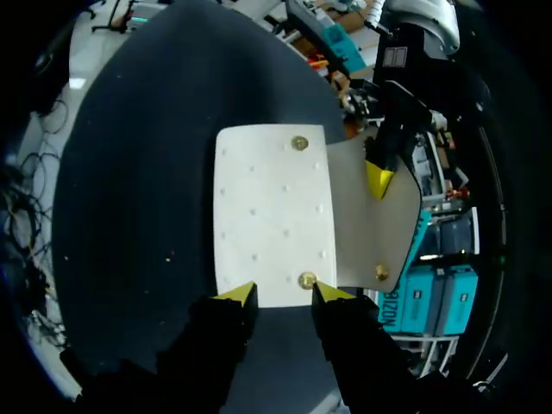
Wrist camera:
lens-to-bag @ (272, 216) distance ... 18 centimeters
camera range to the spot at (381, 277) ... 17 centimeters
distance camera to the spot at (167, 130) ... 17 centimeters
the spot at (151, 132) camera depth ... 16 centimeters
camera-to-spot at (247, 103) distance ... 27 centimeters
